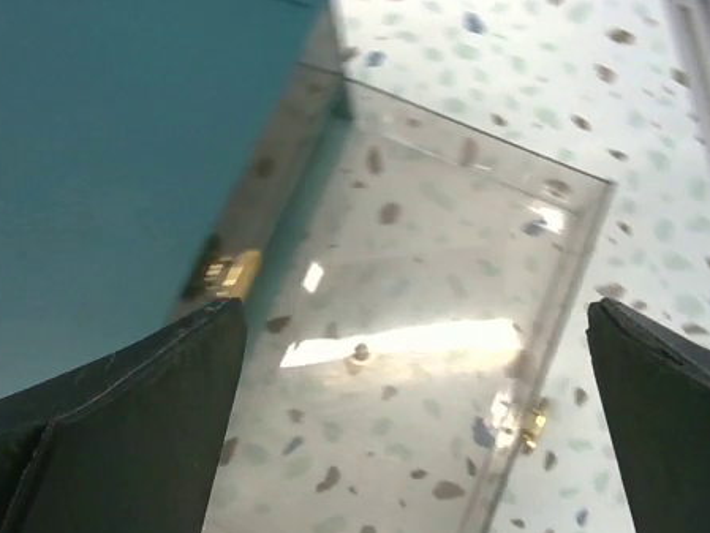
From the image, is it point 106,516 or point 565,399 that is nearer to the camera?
point 106,516

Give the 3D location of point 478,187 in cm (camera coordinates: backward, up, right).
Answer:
(-47.2, 6.1, 9.5)

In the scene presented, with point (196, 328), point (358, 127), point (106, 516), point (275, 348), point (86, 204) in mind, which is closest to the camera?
point (106, 516)

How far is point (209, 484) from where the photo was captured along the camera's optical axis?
0.435ft

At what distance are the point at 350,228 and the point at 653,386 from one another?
1.238ft

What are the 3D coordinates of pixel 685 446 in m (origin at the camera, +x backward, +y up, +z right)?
(-0.091, -0.028, 0.051)

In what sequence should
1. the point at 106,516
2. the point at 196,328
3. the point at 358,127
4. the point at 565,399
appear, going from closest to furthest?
1. the point at 106,516
2. the point at 196,328
3. the point at 565,399
4. the point at 358,127

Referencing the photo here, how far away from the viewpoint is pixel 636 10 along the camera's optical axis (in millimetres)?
497

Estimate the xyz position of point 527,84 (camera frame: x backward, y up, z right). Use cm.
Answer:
(-49.0, 14.8, 14.0)

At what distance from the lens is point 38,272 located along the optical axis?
12.44 inches

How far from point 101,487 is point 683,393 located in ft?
0.280

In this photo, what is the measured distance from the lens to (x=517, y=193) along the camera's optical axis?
0.468 meters

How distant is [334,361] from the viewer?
0.452 meters

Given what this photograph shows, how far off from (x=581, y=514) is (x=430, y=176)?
263mm

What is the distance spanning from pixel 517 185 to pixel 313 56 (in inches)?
7.85

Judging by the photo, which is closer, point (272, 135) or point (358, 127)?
point (272, 135)

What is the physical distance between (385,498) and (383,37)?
359 millimetres

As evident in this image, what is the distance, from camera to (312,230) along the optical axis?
477 millimetres

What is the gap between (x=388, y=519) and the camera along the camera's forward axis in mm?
423

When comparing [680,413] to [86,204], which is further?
[86,204]

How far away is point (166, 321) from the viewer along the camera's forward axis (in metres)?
0.304

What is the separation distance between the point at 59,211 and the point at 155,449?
0.252 metres

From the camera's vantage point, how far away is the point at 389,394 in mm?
443
